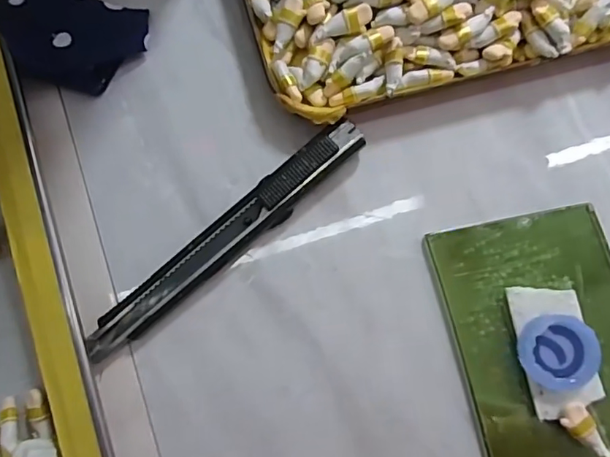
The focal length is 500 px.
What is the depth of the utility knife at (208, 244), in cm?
19.2
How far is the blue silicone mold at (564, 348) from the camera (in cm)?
17.9
